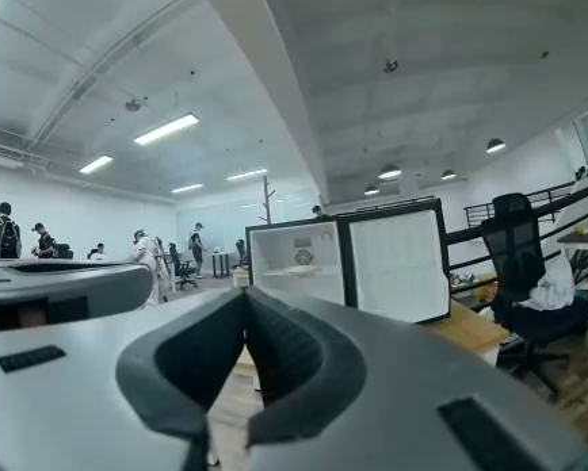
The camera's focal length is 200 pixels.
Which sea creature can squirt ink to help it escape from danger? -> An octopus can squirt ink to help it get away from predators.
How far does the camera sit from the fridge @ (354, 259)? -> 0.74 m
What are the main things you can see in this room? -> gripper, open box-like appliance, office chairs, people, ceiling lights, railing
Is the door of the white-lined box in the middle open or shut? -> wide open
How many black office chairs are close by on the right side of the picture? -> There is one black office chair close by on the right.
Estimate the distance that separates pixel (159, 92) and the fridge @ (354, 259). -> 3.57 m
